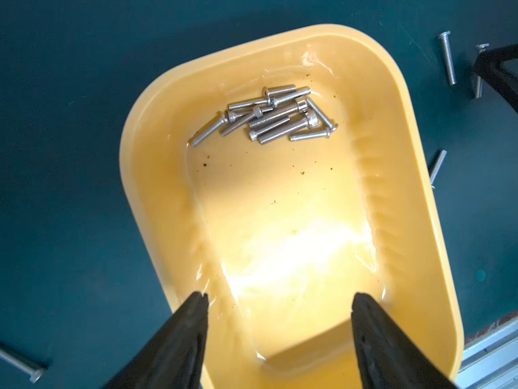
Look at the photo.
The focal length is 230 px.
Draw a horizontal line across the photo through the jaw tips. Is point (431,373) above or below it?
below
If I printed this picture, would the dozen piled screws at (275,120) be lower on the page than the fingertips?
no
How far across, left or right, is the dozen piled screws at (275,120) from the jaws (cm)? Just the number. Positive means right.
-0.4
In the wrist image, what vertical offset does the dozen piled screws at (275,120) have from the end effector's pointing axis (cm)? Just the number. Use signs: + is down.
-4.3
